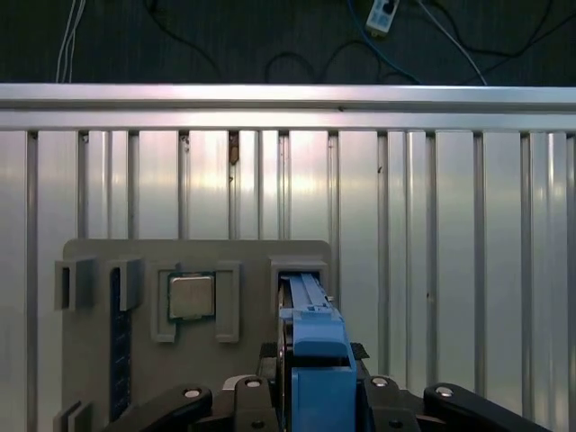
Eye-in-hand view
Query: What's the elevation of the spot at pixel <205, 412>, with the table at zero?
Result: 17.7 centimeters
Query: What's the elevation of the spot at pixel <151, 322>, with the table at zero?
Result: 1.8 centimeters
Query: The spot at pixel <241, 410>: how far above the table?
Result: 18.7 centimeters
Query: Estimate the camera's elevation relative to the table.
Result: 28.5 centimeters
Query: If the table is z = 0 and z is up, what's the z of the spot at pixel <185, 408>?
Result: 18.2 centimeters
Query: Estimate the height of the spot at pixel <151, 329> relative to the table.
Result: 1.9 centimeters
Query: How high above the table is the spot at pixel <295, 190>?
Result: 0.0 centimeters
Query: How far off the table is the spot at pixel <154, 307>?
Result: 1.8 centimeters
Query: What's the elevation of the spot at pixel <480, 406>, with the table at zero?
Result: 18.3 centimeters
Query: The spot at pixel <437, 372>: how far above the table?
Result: 0.0 centimeters
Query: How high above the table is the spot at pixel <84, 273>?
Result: 1.9 centimeters
